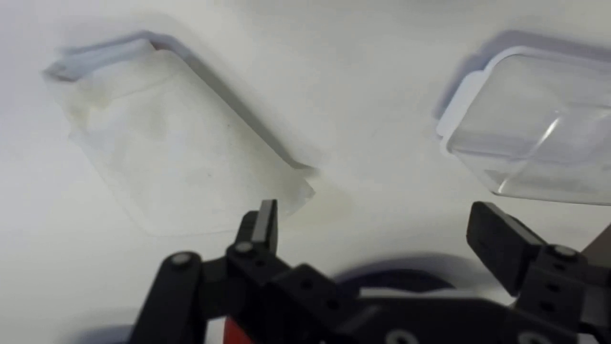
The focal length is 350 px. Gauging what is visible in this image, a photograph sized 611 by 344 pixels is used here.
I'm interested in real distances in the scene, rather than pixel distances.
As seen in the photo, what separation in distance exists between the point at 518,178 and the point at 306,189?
21.5 cm

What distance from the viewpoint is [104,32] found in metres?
0.223

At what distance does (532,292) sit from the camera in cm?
9.1

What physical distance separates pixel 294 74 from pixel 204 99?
2.66 inches

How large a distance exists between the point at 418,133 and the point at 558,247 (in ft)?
0.664

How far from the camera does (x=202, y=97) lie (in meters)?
0.246

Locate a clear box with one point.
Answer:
(539, 129)

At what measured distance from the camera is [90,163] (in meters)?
0.290

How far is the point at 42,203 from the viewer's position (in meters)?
0.313

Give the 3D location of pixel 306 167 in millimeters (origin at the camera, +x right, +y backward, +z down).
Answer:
(1, -325, -5)

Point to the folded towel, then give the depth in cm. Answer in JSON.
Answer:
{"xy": [176, 147], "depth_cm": 26.4}

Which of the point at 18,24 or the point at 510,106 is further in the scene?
the point at 510,106

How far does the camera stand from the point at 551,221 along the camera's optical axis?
0.444m

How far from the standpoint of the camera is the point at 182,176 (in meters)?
0.277

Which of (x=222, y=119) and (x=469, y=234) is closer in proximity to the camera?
(x=469, y=234)

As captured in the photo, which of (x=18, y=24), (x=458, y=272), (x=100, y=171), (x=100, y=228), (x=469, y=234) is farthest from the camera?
(x=458, y=272)

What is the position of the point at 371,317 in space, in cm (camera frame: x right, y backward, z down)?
(1.5, -7.8, 3.2)

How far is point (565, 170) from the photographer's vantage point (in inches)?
13.71

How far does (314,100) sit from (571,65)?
204 mm
